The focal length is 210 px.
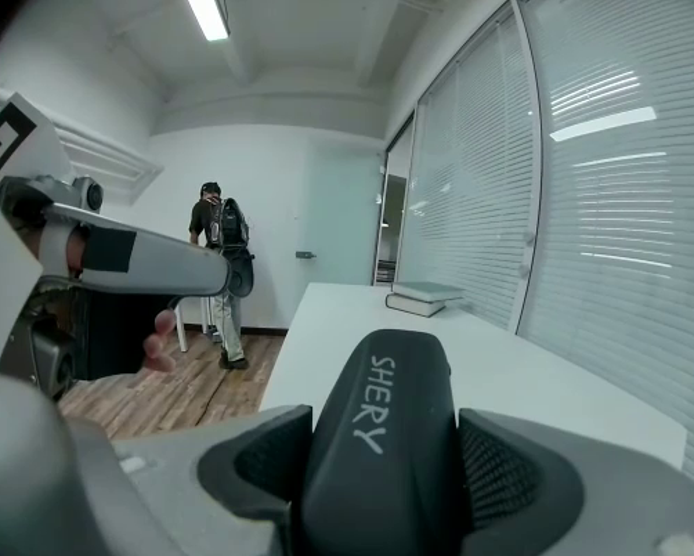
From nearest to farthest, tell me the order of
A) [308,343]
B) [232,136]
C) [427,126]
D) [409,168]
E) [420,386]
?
[420,386] → [308,343] → [427,126] → [409,168] → [232,136]

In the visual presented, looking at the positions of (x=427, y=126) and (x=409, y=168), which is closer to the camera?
(x=427, y=126)

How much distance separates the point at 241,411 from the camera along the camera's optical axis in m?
1.257

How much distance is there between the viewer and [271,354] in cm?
213.3

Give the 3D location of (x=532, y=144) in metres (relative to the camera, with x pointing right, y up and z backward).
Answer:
(0.546, 0.445, -0.443)

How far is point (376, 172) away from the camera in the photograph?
2.456m

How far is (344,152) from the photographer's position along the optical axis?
241.0 centimetres

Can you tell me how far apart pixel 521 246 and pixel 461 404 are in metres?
0.559

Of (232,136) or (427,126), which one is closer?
(427,126)

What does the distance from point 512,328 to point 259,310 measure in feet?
8.658

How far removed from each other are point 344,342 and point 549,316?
1.741ft

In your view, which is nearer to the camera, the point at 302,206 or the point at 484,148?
the point at 484,148

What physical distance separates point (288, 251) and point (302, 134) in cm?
142.7

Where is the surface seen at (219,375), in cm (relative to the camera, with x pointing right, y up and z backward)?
(-117.3, -82.2, -164.5)

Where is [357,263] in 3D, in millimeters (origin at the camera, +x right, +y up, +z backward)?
(124, 181, -2580)

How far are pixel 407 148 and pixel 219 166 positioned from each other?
222.7cm

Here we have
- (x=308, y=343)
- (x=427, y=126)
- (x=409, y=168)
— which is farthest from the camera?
(x=409, y=168)

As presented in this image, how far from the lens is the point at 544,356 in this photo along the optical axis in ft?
1.070

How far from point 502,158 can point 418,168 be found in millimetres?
863

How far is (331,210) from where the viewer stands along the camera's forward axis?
247.8 centimetres

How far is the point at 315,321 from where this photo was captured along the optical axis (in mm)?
511

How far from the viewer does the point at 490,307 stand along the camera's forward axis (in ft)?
2.032

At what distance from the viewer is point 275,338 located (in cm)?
256.8
